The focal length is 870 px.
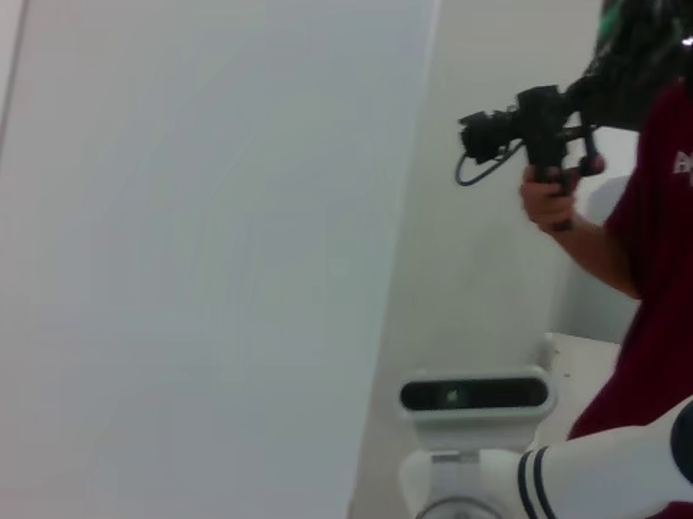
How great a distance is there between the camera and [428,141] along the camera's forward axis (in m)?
1.939

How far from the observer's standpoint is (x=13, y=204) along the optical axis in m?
0.862

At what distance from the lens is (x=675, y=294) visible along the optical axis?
106.1 cm

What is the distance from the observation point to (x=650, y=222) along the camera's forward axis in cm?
114.9

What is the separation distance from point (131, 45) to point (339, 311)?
333mm

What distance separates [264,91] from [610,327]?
1.496 meters

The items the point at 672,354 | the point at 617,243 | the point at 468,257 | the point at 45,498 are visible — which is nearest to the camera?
the point at 45,498

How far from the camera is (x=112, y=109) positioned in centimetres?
86.8

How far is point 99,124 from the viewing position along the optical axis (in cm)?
86.7

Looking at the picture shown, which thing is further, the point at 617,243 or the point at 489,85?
the point at 489,85

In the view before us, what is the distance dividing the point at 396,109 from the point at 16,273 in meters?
0.406

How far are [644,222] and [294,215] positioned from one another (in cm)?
53.4

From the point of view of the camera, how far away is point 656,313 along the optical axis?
3.554ft

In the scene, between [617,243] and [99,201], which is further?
[617,243]

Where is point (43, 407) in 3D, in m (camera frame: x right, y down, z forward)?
(-0.295, 0.145, 0.855)

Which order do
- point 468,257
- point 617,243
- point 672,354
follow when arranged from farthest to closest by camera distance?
point 468,257
point 617,243
point 672,354

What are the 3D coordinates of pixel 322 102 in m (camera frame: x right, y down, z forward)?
(-0.024, -0.156, 0.873)

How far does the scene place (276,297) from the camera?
2.831ft

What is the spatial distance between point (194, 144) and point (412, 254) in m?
1.113

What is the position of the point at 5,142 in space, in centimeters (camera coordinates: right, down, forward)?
(-33.3, -11.4, 86.4)

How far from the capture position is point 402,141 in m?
0.873

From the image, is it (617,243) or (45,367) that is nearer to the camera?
(45,367)

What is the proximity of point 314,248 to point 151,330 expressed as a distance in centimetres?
18.0
